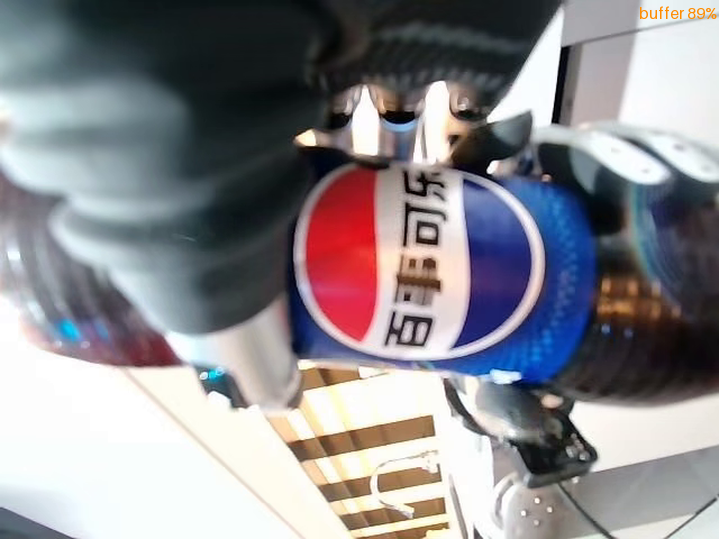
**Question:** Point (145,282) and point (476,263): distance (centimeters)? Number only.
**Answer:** 8.1

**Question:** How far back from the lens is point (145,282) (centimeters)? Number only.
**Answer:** 6.9

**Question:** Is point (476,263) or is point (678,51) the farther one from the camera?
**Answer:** point (678,51)

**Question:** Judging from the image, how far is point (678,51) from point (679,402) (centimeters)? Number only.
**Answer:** 38.7

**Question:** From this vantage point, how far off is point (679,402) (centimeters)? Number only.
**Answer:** 11.8

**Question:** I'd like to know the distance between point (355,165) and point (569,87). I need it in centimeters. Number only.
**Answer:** 36.1

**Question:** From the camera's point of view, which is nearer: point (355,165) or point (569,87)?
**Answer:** point (355,165)

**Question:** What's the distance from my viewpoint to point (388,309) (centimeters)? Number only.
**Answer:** 9.8

